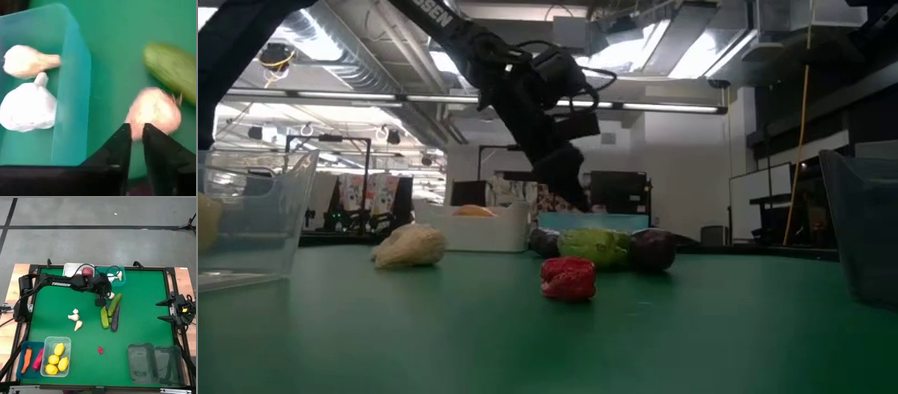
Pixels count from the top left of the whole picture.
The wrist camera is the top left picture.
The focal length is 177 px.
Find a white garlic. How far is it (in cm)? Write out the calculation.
Position in the image: (153, 109)
Endpoints: (126, 117), (177, 107)
Size in the image = sqrt((177 - 126)**2 + (117 - 107)**2) = 52 px
Real size ~ 4.6 cm
Distance from the camera = focal length * real size / size in the image = 177 * 4.6 / 52 = 15.7 cm
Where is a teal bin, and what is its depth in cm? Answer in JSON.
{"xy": [74, 81], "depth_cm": 17.1}
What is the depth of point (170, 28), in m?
0.201
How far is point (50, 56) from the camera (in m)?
0.218
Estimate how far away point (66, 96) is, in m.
0.156
